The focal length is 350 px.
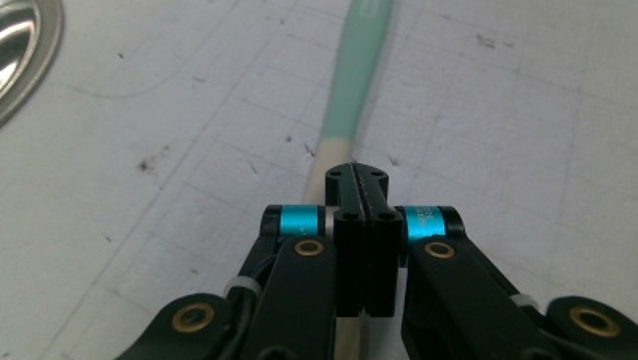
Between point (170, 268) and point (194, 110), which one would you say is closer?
point (170, 268)

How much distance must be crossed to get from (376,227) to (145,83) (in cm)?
11.9

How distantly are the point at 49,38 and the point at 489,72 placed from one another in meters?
0.189

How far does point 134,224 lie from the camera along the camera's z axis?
114mm

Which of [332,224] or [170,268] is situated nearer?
[332,224]

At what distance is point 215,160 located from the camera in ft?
0.406

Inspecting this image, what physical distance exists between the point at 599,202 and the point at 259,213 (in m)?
0.114

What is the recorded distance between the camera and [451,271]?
0.197ft

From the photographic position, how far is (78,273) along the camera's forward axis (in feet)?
0.351

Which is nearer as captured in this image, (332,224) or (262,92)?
(332,224)

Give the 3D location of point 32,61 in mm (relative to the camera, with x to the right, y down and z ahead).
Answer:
(-120, -50, 143)

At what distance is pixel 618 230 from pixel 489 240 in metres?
0.042

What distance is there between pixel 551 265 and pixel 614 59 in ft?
0.326

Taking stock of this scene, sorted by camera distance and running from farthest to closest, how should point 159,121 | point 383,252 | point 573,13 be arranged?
point 573,13, point 159,121, point 383,252

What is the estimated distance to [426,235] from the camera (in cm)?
7.4

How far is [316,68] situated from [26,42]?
0.408 ft

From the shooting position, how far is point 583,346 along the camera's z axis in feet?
0.151

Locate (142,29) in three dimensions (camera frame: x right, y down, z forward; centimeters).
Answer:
(-8.0, -6.8, 15.4)

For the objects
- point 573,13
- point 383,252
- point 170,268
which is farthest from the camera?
point 573,13

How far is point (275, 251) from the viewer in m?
0.072

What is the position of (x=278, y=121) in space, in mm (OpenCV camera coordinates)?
(-15, -22, 131)

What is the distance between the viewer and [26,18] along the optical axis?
6.00 inches

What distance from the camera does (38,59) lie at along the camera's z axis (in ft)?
0.473
